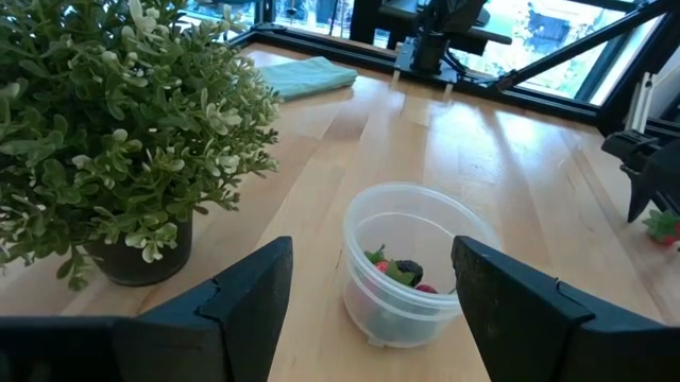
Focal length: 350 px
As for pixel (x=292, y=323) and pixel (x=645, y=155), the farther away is pixel (x=645, y=155).
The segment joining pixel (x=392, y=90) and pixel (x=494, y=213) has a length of 33.2 centimetres.
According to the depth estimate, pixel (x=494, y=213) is 40.0 centimetres from the camera.
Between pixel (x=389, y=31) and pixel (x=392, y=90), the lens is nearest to pixel (x=392, y=90).
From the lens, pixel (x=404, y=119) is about 55.5 centimetres away.
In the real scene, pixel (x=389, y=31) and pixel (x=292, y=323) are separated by 93.6 centimetres, point to point.
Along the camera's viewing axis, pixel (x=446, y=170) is 45.8 centimetres out.
